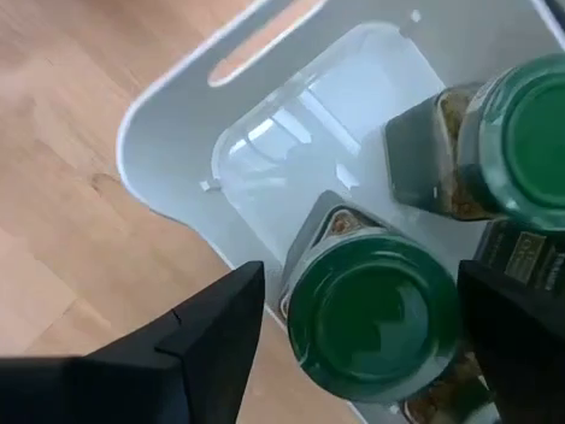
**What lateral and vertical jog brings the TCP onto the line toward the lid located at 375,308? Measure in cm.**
0.2 cm to the right, 0.1 cm down.

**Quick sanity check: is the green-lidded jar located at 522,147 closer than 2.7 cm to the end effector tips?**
No.

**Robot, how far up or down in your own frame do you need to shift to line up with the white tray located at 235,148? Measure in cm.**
1.5 cm up.

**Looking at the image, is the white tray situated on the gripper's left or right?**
Left.

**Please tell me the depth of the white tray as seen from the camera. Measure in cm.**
19.6 cm.

